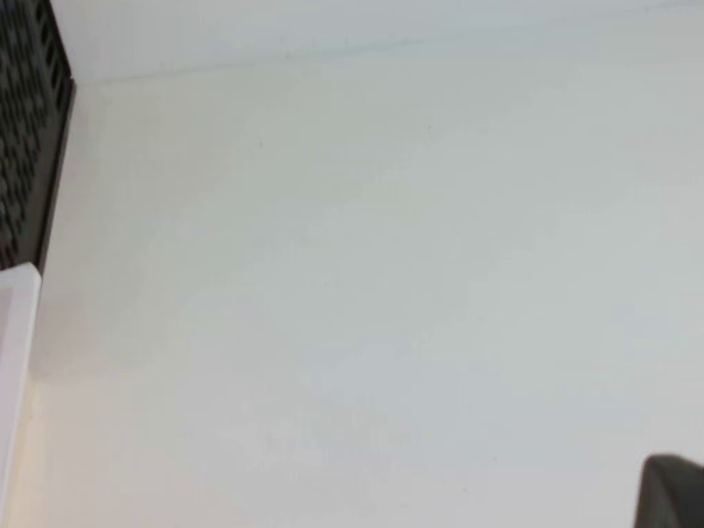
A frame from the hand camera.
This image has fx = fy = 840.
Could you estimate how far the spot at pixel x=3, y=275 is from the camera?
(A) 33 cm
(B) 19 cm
(A) 33 cm
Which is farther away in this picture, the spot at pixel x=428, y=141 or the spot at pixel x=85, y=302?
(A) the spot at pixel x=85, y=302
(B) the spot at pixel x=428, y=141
(B) the spot at pixel x=428, y=141
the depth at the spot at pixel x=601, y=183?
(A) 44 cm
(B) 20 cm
(A) 44 cm
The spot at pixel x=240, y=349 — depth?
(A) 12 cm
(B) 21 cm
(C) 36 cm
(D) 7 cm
(C) 36 cm
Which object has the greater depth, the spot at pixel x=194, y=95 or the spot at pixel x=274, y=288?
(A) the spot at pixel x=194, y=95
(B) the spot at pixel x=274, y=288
(A) the spot at pixel x=194, y=95
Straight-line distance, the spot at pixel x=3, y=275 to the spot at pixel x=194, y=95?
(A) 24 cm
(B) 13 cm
(A) 24 cm
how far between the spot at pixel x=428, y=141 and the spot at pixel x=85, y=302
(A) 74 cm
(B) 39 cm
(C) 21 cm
(C) 21 cm
